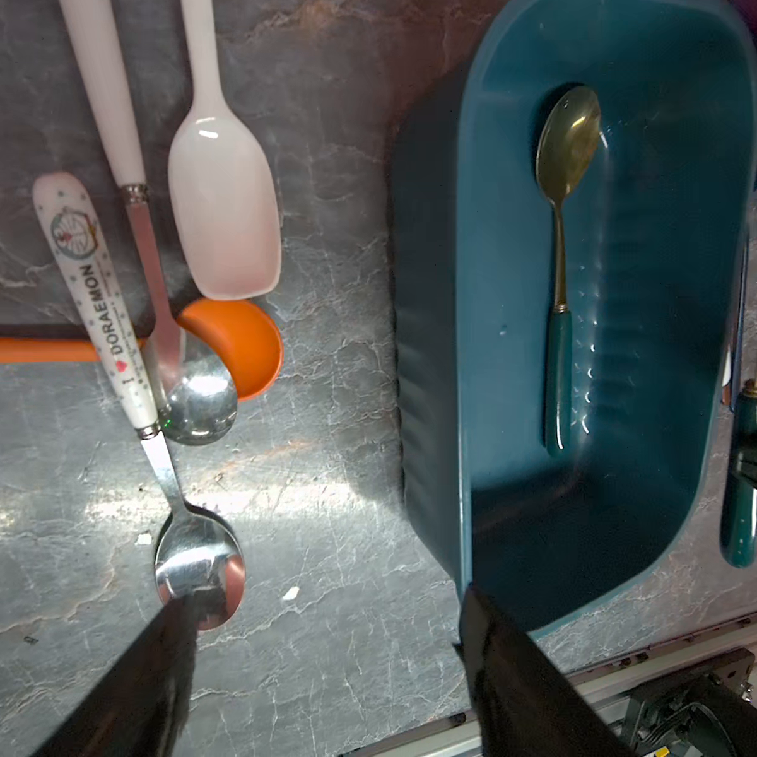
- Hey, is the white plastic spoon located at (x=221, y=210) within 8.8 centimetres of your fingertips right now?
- no
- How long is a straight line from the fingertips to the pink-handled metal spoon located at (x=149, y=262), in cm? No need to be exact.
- roughly 12 centimetres
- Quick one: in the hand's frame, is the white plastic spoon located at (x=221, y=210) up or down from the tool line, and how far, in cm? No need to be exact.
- up: 7 centimetres
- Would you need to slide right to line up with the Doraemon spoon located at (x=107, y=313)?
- no
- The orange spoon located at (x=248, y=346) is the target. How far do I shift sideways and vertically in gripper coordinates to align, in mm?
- left: 33 millimetres / up: 22 millimetres
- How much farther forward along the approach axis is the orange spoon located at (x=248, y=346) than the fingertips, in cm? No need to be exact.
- roughly 9 centimetres
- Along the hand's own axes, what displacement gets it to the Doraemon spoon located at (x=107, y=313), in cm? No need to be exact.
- left: 7 centimetres / up: 4 centimetres / forward: 7 centimetres
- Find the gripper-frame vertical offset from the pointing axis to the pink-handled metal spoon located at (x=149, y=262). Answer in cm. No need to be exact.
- up: 5 centimetres
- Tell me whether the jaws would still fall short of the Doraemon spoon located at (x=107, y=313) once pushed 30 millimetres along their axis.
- yes
